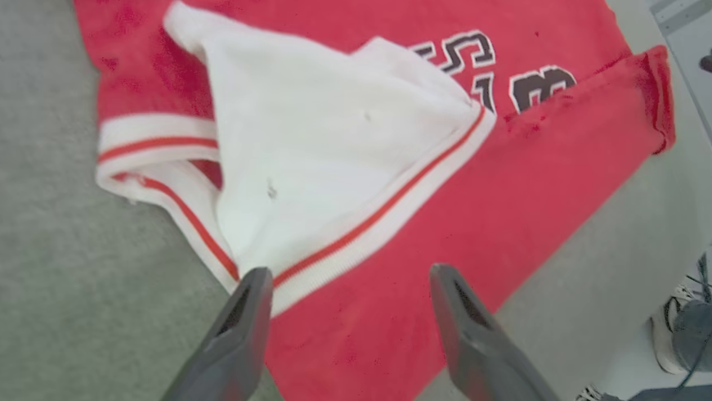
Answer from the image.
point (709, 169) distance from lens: 380 millimeters
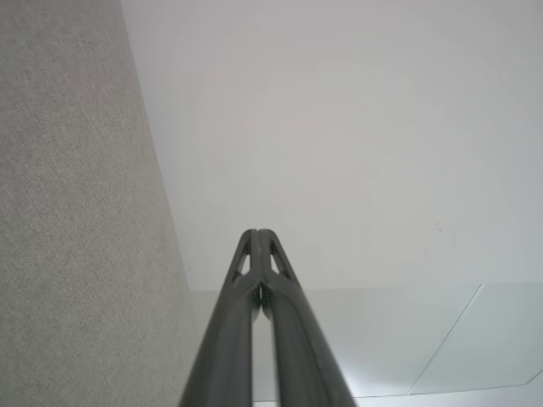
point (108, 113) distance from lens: 253 millimeters
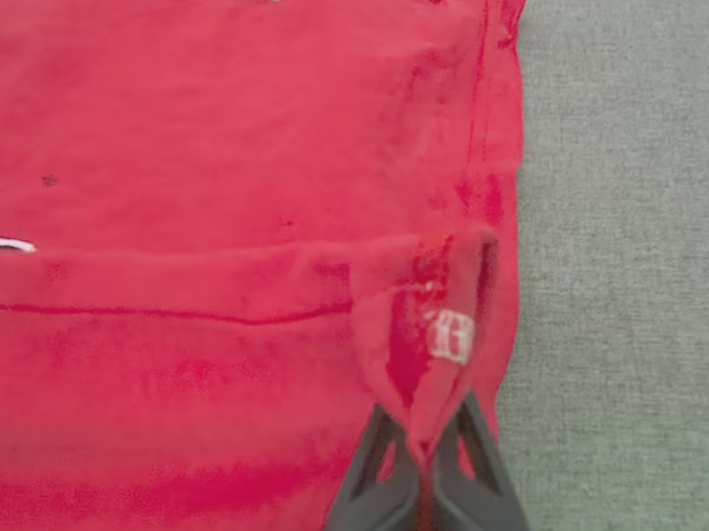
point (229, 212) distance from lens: 190 millimeters
